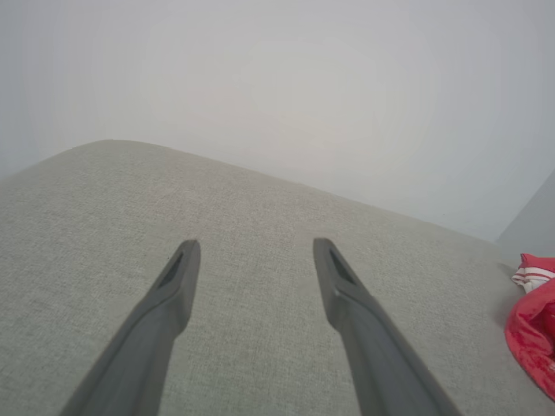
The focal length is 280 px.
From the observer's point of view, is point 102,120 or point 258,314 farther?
point 102,120

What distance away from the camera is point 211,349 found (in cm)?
20.2

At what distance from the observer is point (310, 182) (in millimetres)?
706

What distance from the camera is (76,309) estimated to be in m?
0.197

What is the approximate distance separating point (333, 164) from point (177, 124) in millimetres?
383

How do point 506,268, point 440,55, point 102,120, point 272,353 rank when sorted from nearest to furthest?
point 272,353 → point 506,268 → point 440,55 → point 102,120

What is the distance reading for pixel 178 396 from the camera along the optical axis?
0.174 m

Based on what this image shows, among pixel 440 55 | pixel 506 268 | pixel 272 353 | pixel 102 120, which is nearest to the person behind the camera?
pixel 272 353

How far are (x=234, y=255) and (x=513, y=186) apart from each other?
2.295 feet

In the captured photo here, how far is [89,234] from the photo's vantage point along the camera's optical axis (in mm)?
259

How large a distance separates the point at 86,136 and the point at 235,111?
1.307 ft

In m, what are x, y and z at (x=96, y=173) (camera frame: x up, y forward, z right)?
(0.045, 0.358, -0.238)

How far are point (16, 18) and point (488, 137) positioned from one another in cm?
106.4

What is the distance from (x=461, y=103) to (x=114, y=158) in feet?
2.155

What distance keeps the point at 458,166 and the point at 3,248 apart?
0.778 m

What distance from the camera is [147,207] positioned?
312mm

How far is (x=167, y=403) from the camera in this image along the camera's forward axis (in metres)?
0.170

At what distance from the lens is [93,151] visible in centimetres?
42.0

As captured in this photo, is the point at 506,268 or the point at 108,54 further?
the point at 108,54

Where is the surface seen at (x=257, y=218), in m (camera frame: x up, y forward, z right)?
(-0.013, 0.341, -0.024)

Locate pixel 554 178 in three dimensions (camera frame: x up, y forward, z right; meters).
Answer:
(0.072, 0.698, 0.673)

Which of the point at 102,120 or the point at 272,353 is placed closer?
the point at 272,353

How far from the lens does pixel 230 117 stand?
64.1 centimetres
